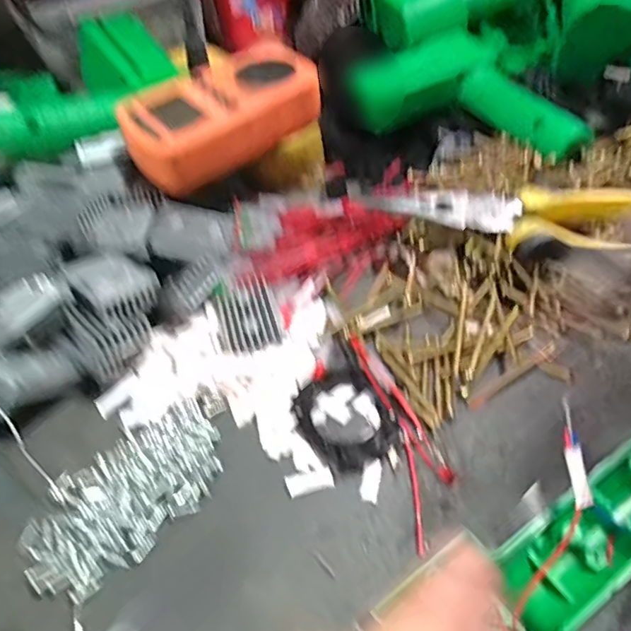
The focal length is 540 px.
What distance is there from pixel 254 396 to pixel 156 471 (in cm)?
6.0

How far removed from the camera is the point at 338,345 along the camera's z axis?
1.000 ft

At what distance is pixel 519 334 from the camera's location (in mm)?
293

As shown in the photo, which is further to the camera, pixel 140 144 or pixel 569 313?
pixel 140 144

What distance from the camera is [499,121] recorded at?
374 mm

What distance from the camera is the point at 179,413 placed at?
0.278m

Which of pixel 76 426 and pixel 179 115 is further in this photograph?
pixel 179 115

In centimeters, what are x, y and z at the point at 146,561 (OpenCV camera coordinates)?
(-7.5, 10.9, 23.8)

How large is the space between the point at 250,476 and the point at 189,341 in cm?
8.7

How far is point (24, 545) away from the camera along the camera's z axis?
0.240 meters

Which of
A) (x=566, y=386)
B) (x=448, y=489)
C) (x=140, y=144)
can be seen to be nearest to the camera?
(x=448, y=489)

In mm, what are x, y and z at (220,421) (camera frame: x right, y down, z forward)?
(-50, 55, 278)

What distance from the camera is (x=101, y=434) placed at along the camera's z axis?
11.01 inches

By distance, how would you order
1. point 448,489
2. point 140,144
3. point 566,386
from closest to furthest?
point 448,489
point 566,386
point 140,144

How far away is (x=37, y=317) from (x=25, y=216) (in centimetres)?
7.3

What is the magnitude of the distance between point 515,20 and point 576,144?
25.3cm

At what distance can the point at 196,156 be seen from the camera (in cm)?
32.5

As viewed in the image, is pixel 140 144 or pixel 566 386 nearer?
pixel 566 386

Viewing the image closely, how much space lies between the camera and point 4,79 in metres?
0.468

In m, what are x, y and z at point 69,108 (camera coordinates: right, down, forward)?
(-0.162, -0.136, 0.356)

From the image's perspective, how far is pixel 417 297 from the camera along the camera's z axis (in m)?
0.320

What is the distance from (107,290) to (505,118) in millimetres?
286

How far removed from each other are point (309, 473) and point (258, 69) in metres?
0.270
